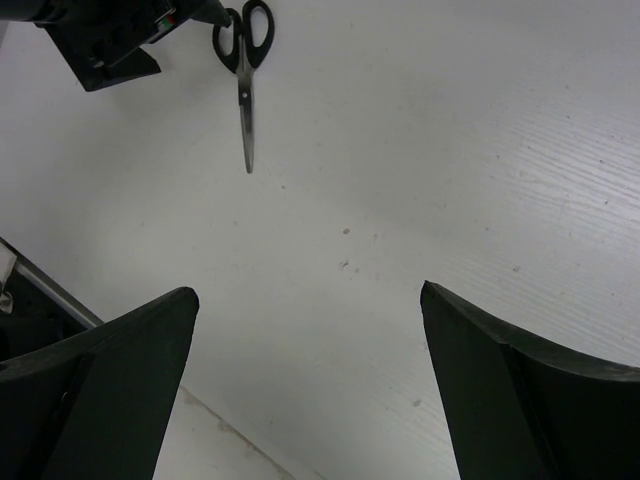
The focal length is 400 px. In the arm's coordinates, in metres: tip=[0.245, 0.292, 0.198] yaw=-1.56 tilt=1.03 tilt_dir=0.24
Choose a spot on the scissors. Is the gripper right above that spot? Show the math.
Scissors: at (245, 57)
Spot straight below the gripper: (396, 290)
Gap right in the image ≈ -0.128 m
Gap up in the image ≈ 0.215 m
Image right, in the arm's axes = (cos(yaw), sin(yaw)) = (cos(-1.56), sin(-1.56)) = (0.011, -1.000)
Image up, in the arm's axes = (-sin(yaw), cos(yaw)) = (1.000, 0.011)
Move = gap right × image right + gap up × image up = -0.128 × (0.011, -1.000) + 0.215 × (1.000, 0.011) = (0.214, 0.130) m
Goal = tip + move = (0.245, 0.292) + (0.214, 0.130) = (0.459, 0.422) m
Length of the move = √(0.214² + 0.130²) = 0.250 m
Lined up (within 0.02 m)? 0.250 ≥ 0.02, so no
